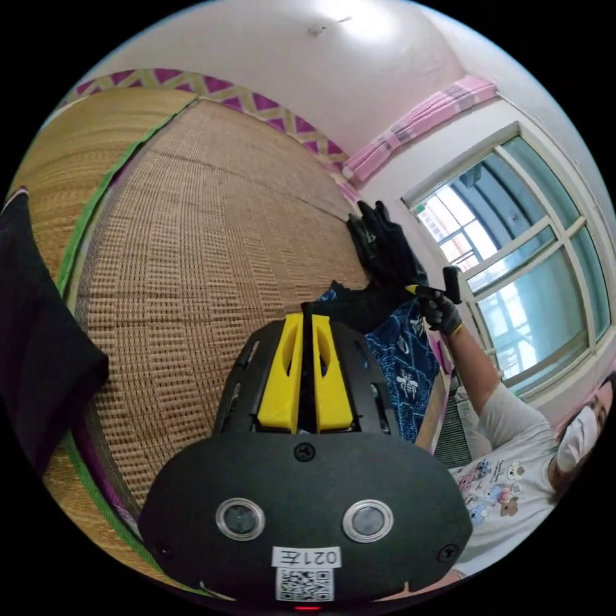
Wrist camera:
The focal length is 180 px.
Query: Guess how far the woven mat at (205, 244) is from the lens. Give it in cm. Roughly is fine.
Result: 20
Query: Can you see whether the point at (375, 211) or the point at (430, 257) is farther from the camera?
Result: point at (430, 257)
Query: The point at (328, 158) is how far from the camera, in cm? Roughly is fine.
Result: 145
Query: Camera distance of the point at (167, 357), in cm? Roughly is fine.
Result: 13
